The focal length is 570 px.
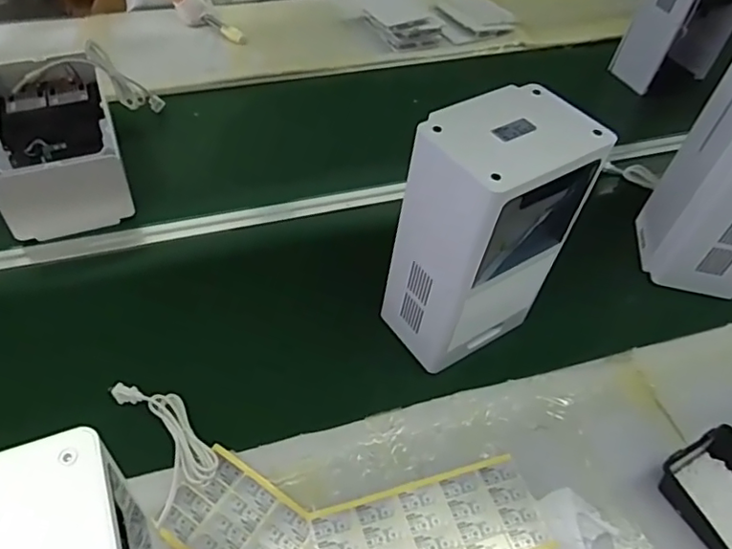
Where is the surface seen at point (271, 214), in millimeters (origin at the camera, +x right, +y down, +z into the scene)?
(-169, -106, 1003)

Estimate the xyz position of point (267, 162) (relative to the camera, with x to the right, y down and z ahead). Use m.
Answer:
(-0.222, -0.253, 1.270)

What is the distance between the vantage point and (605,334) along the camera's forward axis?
3.520 feet

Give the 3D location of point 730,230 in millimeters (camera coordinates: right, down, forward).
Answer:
(549, -66, 900)

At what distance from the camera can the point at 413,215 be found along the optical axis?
702 millimetres

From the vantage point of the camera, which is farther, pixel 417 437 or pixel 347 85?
pixel 347 85

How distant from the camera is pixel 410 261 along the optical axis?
2.490ft

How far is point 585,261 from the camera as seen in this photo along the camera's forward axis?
1161 millimetres

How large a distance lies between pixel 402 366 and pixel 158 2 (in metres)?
1.133

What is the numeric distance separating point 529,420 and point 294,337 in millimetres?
401

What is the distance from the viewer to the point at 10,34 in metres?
1.322

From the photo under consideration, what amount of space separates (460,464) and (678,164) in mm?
620

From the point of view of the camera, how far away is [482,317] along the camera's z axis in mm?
801

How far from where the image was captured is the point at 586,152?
0.633m

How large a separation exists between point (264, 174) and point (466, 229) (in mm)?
745

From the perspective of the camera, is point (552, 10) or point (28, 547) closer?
point (28, 547)

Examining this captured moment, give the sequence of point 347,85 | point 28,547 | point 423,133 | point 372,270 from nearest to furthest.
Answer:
point 28,547 < point 423,133 < point 372,270 < point 347,85

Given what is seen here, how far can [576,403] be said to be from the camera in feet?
2.622

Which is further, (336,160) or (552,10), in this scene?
(552,10)

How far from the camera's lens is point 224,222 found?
3.262ft

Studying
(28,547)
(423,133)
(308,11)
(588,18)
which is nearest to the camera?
(28,547)

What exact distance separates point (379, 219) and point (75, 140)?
0.652 meters

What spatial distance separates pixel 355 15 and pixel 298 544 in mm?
1296
